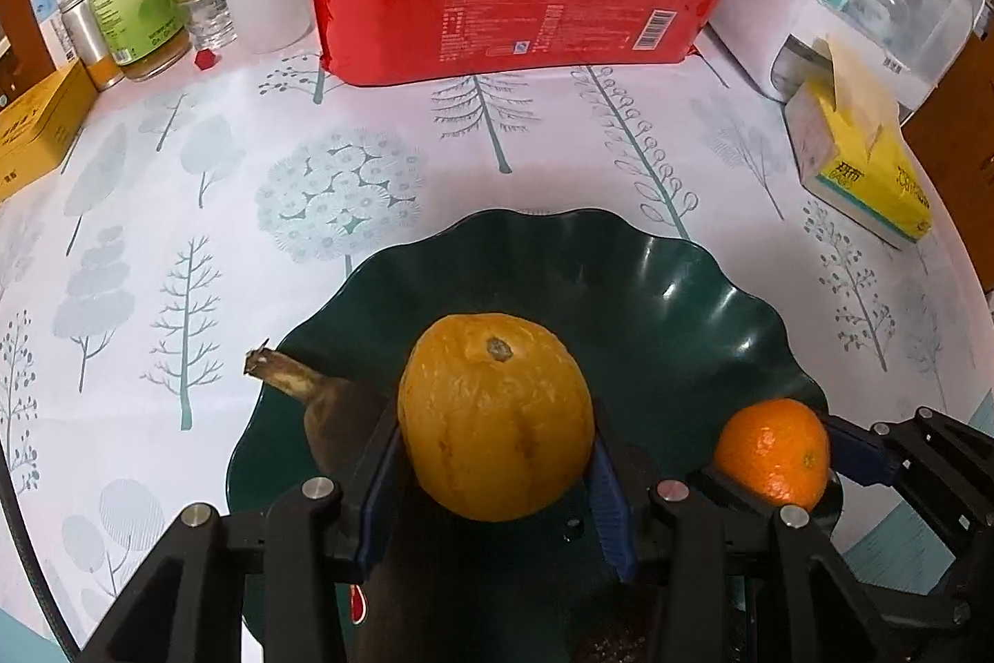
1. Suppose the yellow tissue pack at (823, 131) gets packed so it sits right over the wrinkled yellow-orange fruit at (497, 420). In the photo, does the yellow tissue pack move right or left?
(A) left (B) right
A
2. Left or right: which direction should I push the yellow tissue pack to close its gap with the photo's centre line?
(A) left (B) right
A
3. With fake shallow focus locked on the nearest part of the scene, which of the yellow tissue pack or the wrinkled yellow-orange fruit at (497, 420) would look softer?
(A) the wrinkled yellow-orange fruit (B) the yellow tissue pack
B
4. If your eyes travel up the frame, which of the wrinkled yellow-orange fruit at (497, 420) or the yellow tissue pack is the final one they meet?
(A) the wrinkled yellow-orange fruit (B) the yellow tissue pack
B
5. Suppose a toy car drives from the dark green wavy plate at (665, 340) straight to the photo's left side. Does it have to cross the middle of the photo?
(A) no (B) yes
B
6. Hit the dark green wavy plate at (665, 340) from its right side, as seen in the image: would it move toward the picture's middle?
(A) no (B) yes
B
